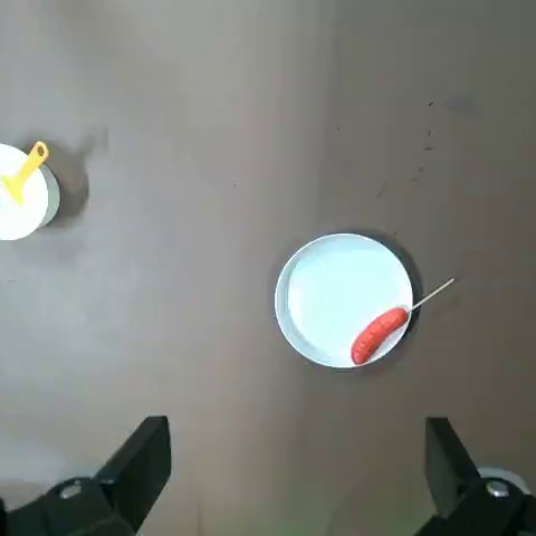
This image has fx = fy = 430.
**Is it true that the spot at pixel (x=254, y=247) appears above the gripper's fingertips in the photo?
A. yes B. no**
A.

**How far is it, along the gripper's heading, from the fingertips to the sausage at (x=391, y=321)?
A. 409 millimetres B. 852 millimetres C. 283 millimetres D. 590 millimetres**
A.

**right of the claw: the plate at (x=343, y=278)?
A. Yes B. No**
A.

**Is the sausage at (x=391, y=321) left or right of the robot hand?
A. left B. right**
B.

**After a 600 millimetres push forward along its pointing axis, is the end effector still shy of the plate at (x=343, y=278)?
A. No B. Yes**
A.

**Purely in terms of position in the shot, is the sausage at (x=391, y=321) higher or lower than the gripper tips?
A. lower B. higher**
B.

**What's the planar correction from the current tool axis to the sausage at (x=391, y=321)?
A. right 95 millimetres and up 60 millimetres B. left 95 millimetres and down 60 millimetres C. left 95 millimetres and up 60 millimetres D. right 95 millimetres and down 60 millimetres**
D.

